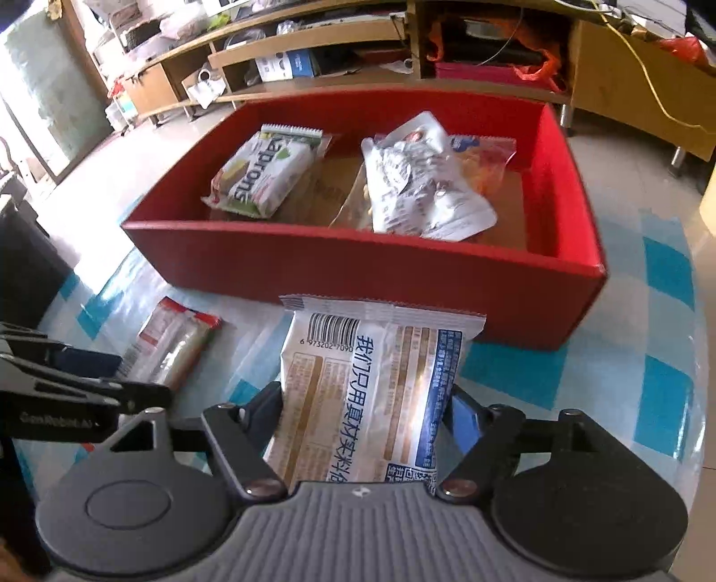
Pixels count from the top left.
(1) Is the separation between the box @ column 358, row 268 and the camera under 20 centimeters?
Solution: Yes
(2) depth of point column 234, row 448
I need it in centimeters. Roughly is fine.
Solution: 7 centimeters
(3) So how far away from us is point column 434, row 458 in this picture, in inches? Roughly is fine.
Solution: 4 inches
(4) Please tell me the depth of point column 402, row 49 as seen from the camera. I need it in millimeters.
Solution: 781 millimeters
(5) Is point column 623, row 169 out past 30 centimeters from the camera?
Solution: Yes
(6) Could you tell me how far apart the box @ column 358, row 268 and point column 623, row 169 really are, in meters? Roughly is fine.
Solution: 0.90 meters
